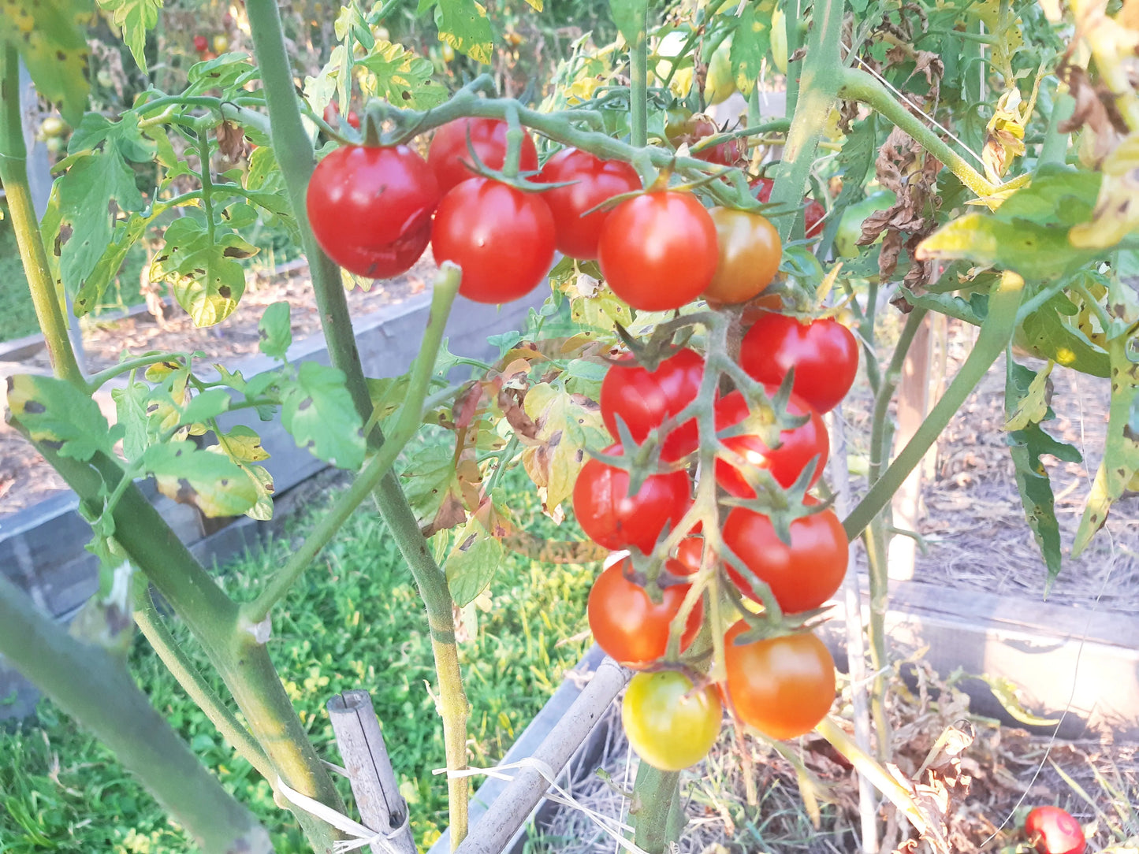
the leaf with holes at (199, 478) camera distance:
27 centimetres
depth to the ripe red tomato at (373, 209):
26 centimetres
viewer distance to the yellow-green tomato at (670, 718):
26 centimetres
